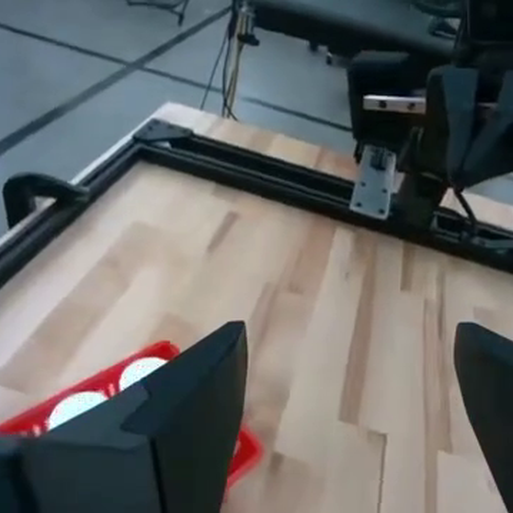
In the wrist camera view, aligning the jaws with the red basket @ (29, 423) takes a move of 7.1 inches to the left and 5.2 inches down.
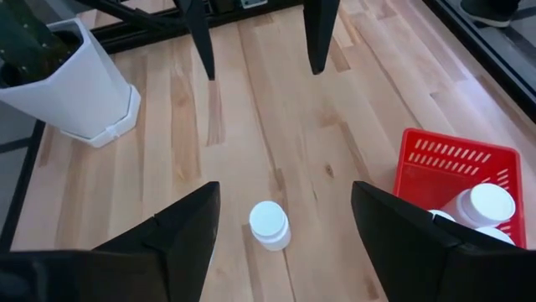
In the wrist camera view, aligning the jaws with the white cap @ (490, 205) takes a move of 7.6 inches to the right and 3.1 inches down.
